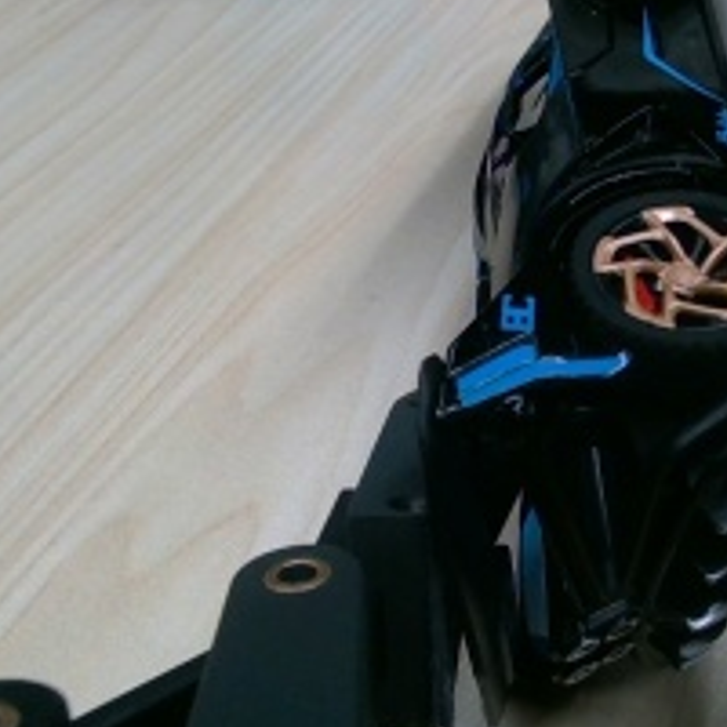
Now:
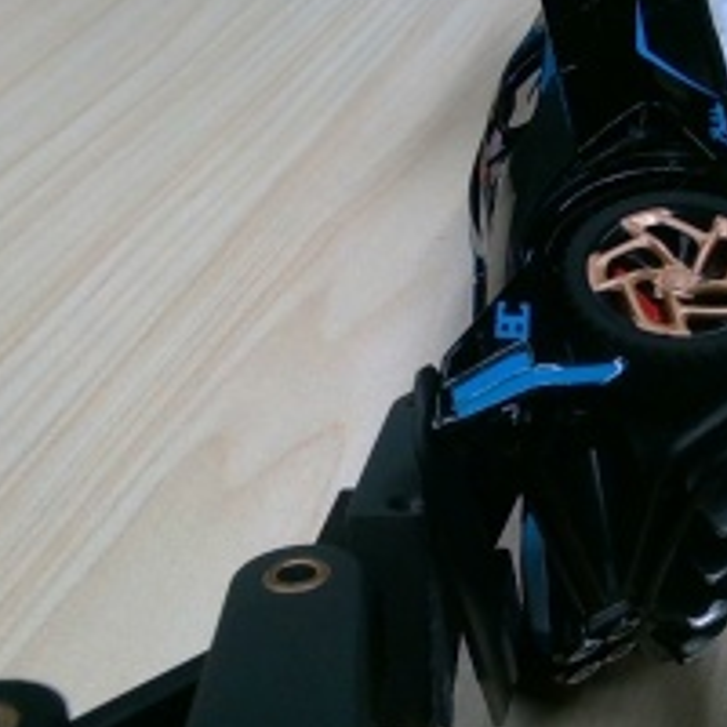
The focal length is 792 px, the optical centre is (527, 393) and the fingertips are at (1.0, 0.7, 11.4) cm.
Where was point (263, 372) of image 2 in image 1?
[176, 444]
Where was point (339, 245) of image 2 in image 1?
[266, 306]
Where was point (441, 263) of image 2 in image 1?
[369, 331]
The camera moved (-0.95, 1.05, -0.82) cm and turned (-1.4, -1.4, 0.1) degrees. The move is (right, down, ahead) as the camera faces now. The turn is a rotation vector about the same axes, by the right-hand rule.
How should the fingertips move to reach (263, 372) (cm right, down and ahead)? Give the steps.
Same point in image 1: (176, 444)
Lens distortion: small
Without the rotation = (176, 444) rotated by (1.4, 1.4, -0.1) degrees = (199, 425)
Parallax in x = 199 − 263 = -64 px
Pixels from centre = 199 − 527 = -328 px
Depth = (focal length × move right − pixels from centre × move ahead) ÷ parallax = (792 × (-0.95) − (-328) × (-0.82)) ÷ (-64) = (-752.4 − 268.96) ÷ (-64) = -1021.36 ÷ (-64) = 16.0 cm
Right of the camera = (x − centre x) × depth ÷ focal length = (263 − 527) × 16.0 ÷ 792 = -5.3 cm
Down from the camera = (y − centre y) × depth ÷ focal length = (372 − 393) × 16.0 ÷ 792 = -0.4 cm
From the fingertips = (right, down, depth) − fingertips = (-5.3, -0.4, 16.0) − (1.0, 0.7, 11.4) = (-6.3, -1.1, 4.6) cm
Between the fingers? no
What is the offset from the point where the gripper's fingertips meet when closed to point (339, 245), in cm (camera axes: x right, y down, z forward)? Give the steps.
Same point in image 1: (266, 306)
Lens distortion: small
Without the rotation = (266, 306) rotated by (1.4, 1.4, -0.1) degrees = (286, 288)
Parallax in x = 286 − 339 = -53 px
Pixels from centre = 286 − 527 = -241 px
Depth = (focal length × move right − pixels from centre × move ahead) ÷ parallax = (792 × (-0.95) − (-241) × (-0.82)) ÷ (-53) = (-752.4 − 197.62) ÷ (-53) = -950.02 ÷ (-53) = 17.9 cm
Right of the camera = (x − centre x) × depth ÷ focal length = (339 − 527) × 17.9 ÷ 792 = -4.2 cm
Down from the camera = (y − centre y) × depth ÷ focal length = (245 − 393) × 17.9 ÷ 792 = -3.3 cm
From the fingertips = (right, down, depth) − fingertips = (-4.2, -3.3, 17.9) − (1.0, 0.7, 11.4) = (-5.2, -4.0, 6.5) cm
Between the fingers? no
